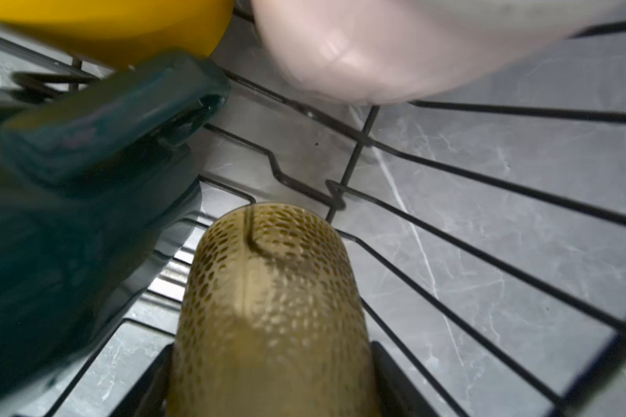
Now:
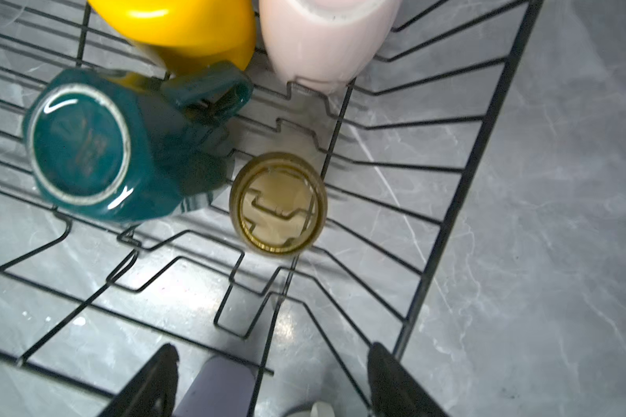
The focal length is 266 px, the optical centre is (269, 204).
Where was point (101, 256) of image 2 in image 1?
hidden
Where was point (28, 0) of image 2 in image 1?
out of view
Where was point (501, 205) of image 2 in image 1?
[543, 251]
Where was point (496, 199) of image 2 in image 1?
[540, 243]
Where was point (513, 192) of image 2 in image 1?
[562, 236]
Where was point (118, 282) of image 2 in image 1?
hidden
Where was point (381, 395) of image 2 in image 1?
on the gripper
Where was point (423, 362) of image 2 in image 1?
hidden
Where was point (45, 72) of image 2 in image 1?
out of view
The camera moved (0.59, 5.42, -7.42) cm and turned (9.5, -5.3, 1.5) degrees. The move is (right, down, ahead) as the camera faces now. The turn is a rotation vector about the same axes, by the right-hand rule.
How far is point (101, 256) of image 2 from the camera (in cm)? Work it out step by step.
Match in image 1: hidden, so can't triangulate
Depth ≈ 26.7 cm
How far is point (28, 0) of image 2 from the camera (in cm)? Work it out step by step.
Match in image 1: out of view, so can't triangulate
Depth ≈ 23.9 cm
